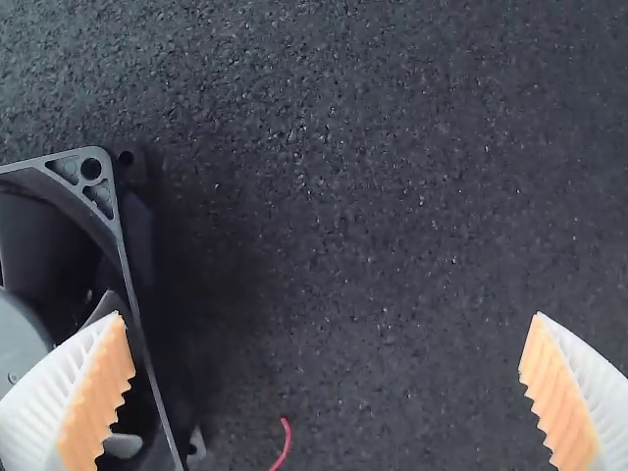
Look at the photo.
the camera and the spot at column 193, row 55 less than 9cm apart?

No

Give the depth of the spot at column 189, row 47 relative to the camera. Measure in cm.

It's roughly 12.9cm from the lens.

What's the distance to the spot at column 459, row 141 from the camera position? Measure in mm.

140mm or so.

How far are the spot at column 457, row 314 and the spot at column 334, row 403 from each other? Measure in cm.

The distance is about 4.4cm.

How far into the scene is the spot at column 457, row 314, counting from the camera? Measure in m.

Maybe 0.149m.

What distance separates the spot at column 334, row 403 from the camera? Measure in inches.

Its depth is about 5.9in.

